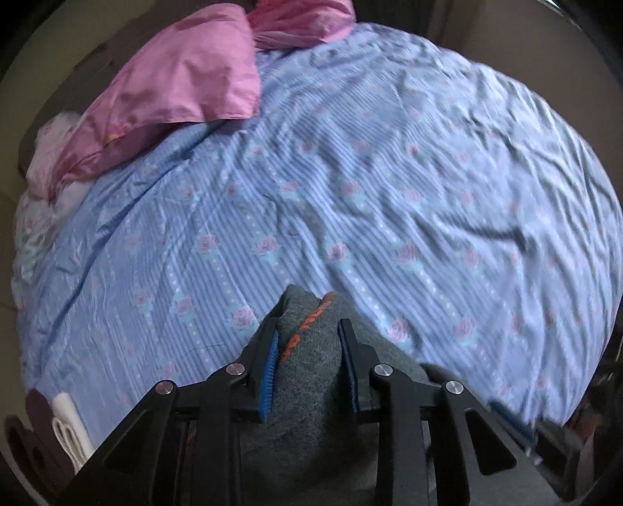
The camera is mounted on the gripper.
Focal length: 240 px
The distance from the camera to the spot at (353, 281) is 20.3 cm.
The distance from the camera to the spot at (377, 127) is 25.6 cm.
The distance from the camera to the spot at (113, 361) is 20.6 cm.
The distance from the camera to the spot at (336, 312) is 12.0 cm.
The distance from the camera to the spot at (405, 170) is 23.2 cm.
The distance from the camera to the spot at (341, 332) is 10.7 cm.
